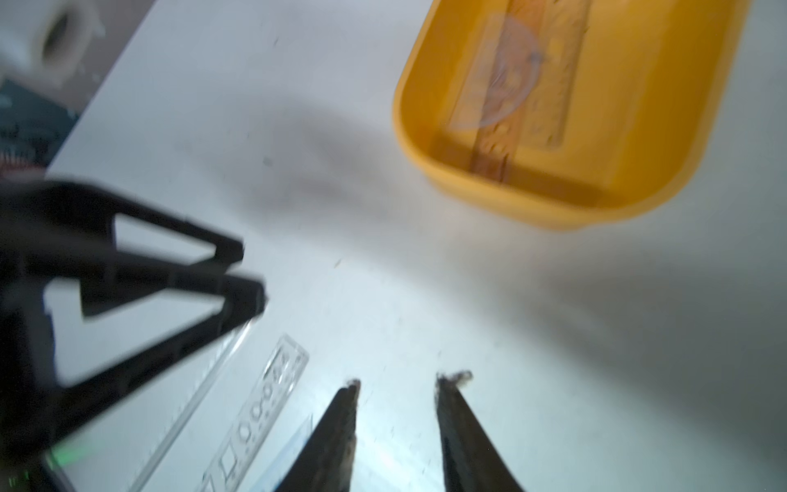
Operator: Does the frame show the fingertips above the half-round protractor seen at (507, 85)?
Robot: no
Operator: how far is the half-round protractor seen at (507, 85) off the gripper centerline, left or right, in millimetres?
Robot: right 92
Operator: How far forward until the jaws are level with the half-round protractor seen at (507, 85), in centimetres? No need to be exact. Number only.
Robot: 20
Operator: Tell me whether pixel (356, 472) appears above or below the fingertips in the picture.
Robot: below
